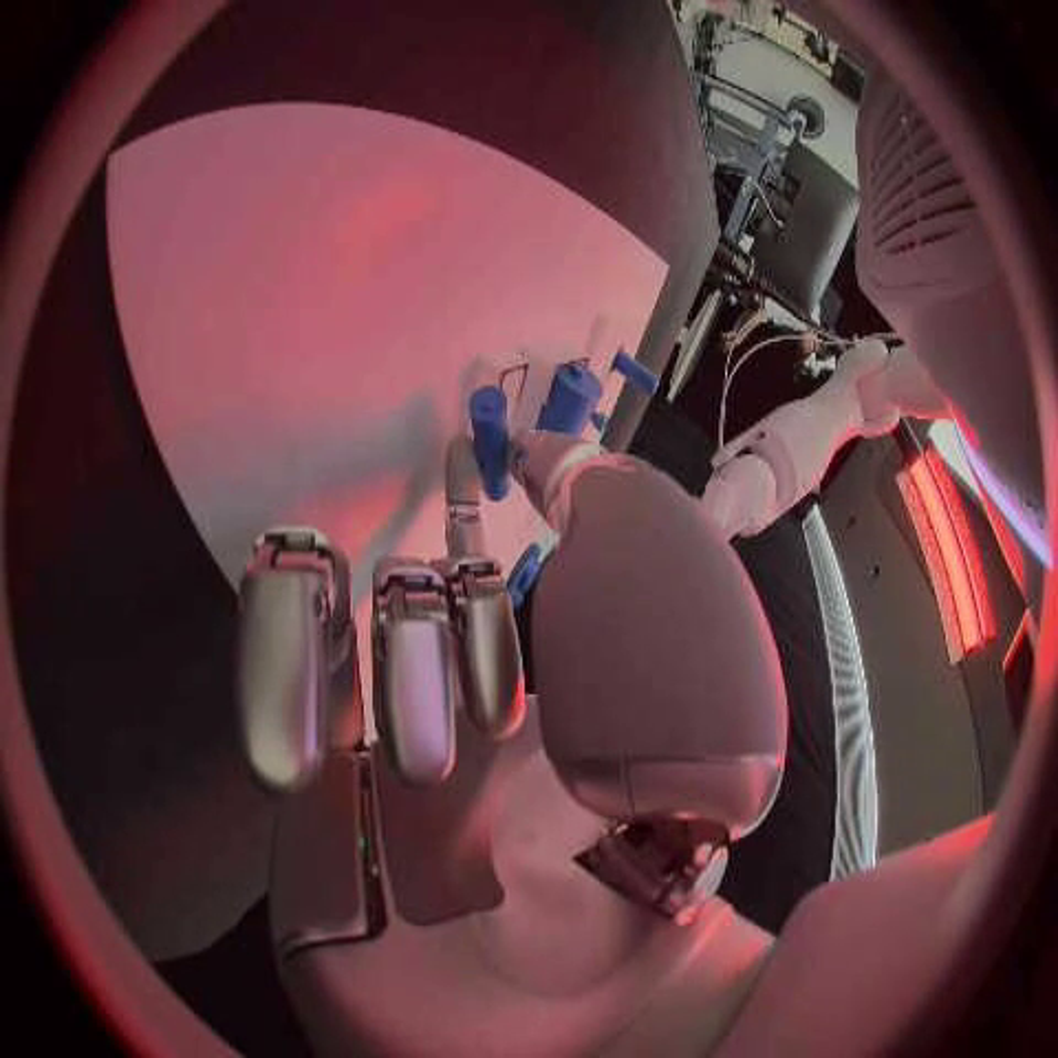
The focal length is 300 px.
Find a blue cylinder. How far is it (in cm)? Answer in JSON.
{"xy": [574, 395], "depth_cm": 14.1}
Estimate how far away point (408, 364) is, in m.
0.091
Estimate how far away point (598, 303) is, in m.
0.173
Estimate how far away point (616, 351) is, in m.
0.241
